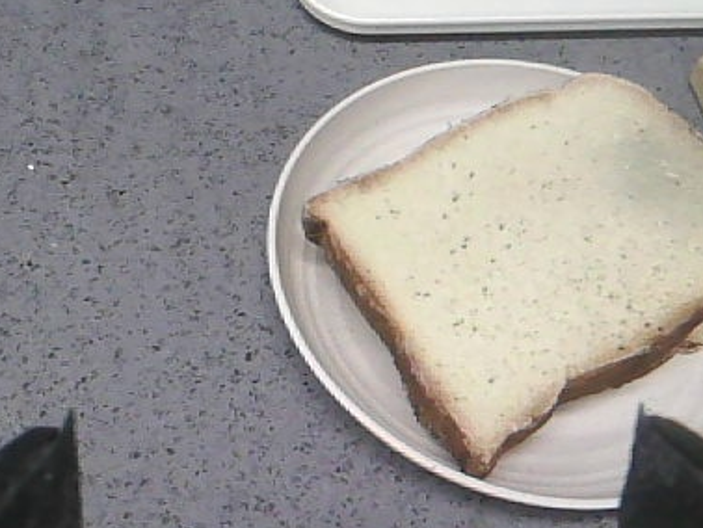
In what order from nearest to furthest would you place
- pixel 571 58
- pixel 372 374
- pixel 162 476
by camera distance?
pixel 162 476
pixel 372 374
pixel 571 58

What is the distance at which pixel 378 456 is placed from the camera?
315mm

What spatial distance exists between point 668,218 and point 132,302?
196 millimetres

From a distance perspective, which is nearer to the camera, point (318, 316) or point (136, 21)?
point (318, 316)

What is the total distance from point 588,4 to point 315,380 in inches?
10.34

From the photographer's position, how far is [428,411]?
0.301m

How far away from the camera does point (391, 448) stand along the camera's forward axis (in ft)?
1.039

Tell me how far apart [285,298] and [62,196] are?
10.8 centimetres

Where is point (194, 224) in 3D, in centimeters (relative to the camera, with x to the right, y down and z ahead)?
(-6.2, -1.6, 36.1)

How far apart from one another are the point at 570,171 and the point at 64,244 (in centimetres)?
19.1

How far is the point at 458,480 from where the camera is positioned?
284mm

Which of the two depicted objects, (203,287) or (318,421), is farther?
(203,287)

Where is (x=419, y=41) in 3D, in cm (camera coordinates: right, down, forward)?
(3.2, -10.6, 43.7)

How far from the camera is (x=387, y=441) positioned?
288 millimetres

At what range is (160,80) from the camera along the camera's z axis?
1.323 feet

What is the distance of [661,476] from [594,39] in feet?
1.279

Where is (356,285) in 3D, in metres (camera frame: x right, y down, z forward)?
(0.002, 0.007, 0.309)

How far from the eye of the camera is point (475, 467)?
0.283 meters

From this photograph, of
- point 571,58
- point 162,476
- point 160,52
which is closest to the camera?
point 162,476

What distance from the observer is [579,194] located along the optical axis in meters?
0.327

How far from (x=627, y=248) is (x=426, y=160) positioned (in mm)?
77

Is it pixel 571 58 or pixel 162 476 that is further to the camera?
pixel 571 58

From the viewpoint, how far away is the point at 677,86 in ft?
1.439
